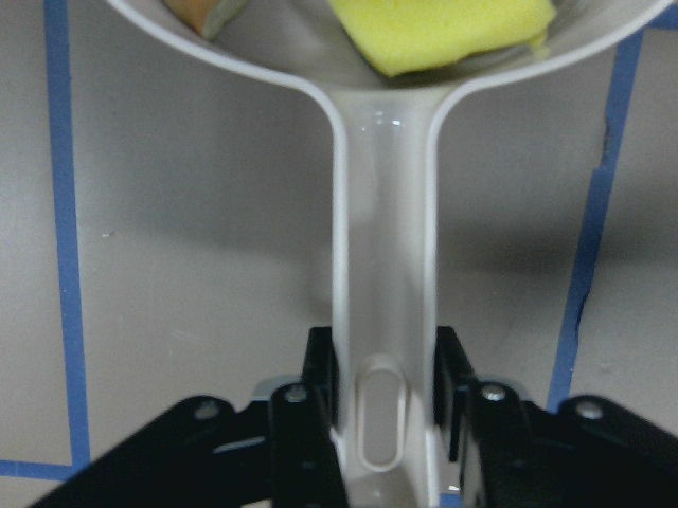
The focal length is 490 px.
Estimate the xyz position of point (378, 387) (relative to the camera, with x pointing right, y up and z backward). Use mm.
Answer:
(11, -43, -157)

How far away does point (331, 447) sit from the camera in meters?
0.090

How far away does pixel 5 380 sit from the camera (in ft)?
0.770

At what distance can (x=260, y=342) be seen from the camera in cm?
23.1

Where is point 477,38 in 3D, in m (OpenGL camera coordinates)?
(0.045, 0.072, -0.165)

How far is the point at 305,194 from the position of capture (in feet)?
0.721

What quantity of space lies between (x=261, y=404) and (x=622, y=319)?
0.191 metres

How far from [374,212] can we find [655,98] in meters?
0.146

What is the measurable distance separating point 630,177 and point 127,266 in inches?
9.09

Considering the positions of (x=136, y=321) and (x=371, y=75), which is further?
(x=136, y=321)

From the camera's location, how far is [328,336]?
5.74 inches

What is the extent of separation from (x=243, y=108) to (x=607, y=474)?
0.186 meters

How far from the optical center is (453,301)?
22.8 cm

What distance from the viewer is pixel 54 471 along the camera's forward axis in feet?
0.808

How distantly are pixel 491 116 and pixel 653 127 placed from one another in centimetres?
7.1

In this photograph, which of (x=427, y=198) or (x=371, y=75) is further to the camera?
(x=371, y=75)

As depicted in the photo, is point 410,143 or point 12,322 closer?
point 410,143

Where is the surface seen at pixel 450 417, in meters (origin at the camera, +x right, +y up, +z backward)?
(0.026, -0.041, -0.121)

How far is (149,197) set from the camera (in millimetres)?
220

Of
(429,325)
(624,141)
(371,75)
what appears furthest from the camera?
(624,141)

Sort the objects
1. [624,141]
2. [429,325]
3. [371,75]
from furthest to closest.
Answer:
[624,141]
[371,75]
[429,325]

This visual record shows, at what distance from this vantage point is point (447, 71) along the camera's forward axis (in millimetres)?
169
